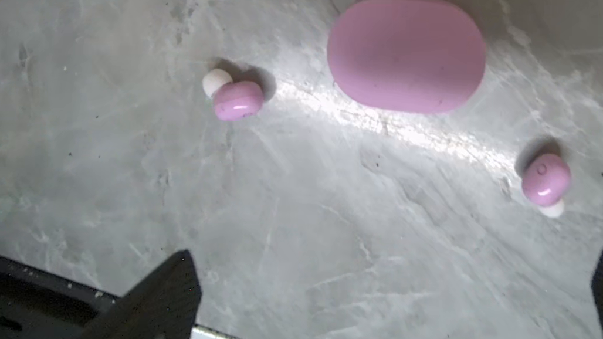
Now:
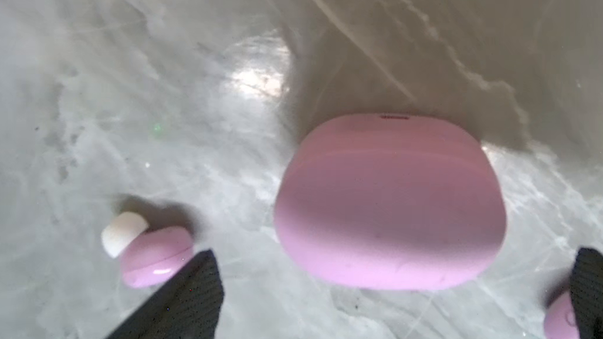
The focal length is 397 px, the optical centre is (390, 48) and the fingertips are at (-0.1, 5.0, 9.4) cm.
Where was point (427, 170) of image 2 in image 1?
[431, 17]
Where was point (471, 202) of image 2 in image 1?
[464, 46]
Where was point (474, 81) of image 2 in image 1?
out of view
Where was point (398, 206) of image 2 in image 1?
[410, 44]
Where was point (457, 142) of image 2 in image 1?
[457, 11]
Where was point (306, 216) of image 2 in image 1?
[346, 51]
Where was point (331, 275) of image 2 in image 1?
[361, 94]
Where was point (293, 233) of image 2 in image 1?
[338, 62]
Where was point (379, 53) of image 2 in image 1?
out of view
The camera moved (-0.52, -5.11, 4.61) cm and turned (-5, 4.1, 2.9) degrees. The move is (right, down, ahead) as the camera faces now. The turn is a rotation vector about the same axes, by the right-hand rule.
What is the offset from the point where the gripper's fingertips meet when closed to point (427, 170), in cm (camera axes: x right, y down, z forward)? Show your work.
Match in image 1: (431, 17)
Lens distortion: small
With the camera's turn undone = (431, 17) rotated by (5, -4.1, -2.9) degrees = (400, -19)
Disparity in y = -19 - 170 = -189 px
Pixels from centre = -19 - 48 = -67 px
Depth = (focal length * move down - pixels from centre * move ahead) / disparity = (397 * (-5.11) - (-67) * 4.61) / (-189) = (-2028.67 - (-308.87)) / (-189) = -1719.8 / (-189) = 9.1 cm
Right of the camera: about 0.8 cm
Down from the camera: about 2.6 cm
Offset = (right, down, depth) - fingertips = (0.8, 2.6, 9.1) - (-0.1, 5.0, 9.4) = (0.9, -2.4, -0.3) cm
Between the fingers? no
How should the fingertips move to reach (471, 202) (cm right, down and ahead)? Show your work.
Match in image 1: (464, 46)
Lens distortion: small
With the camera's turn undone = (464, 46) rotated by (5, -4.1, -2.9) degrees = (434, 8)
Disparity in y = 8 - 202 = -194 px
Pixels from centre = 8 - 48 = -40 px
Depth = (focal length * move down - pixels from centre * move ahead) / disparity = (397 * (-5.11) - (-40) * 4.61) / (-194) = (-2028.67 - (-184.4)) / (-194) = -1844.27 / (-194) = 9.5 cm
Right of the camera: about 1.9 cm
Down from the camera: about 3.5 cm
Offset = (right, down, depth) - fingertips = (1.9, 3.5, 9.5) - (-0.1, 5.0, 9.4) = (2.0, -1.5, 0.1) cm
Between the fingers? maybe
